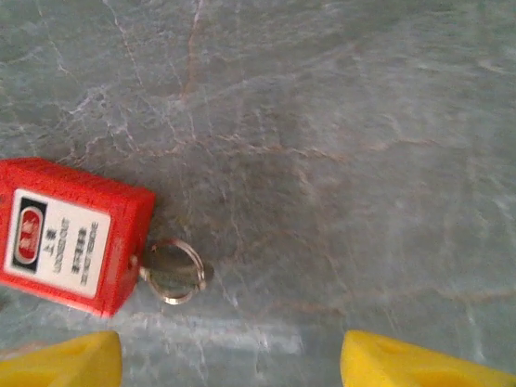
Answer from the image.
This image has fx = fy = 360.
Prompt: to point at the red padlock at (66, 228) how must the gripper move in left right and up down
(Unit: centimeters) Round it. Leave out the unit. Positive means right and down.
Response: -5, -2

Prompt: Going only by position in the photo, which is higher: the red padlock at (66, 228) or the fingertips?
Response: the red padlock at (66, 228)

